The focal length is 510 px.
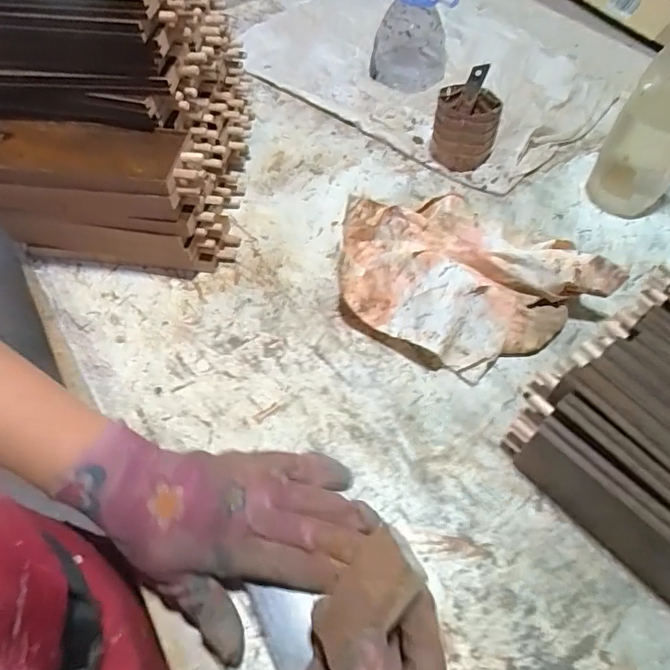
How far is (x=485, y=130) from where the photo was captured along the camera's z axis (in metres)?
0.512

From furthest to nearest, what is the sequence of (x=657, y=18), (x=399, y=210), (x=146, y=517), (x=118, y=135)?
(x=657, y=18), (x=399, y=210), (x=118, y=135), (x=146, y=517)

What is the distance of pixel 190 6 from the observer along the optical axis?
1.414 feet

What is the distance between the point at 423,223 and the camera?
1.575 feet

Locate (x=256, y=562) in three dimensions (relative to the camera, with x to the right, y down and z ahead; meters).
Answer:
(-0.047, 0.137, 0.324)

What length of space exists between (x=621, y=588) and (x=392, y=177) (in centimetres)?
43.1

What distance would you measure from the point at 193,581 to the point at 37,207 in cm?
32.6

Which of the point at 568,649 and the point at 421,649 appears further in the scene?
the point at 568,649

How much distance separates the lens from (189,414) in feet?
1.372

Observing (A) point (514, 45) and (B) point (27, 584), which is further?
(A) point (514, 45)

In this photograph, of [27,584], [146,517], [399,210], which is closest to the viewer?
[27,584]

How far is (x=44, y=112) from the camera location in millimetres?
428

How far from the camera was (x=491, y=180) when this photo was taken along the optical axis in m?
0.546

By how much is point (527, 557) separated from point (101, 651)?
26.4cm

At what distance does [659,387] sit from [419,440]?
0.173m

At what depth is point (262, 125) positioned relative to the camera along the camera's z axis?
62.9 centimetres

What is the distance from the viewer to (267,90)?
670 millimetres

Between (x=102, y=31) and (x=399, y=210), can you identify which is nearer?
(x=102, y=31)

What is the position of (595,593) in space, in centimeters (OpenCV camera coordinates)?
(17.1, 16.8, 34.8)

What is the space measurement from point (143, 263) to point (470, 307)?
12.23 inches

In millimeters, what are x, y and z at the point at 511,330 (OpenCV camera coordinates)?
(149, -5, 430)

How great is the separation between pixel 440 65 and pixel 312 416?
0.545 metres

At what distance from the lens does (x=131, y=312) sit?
0.473 metres
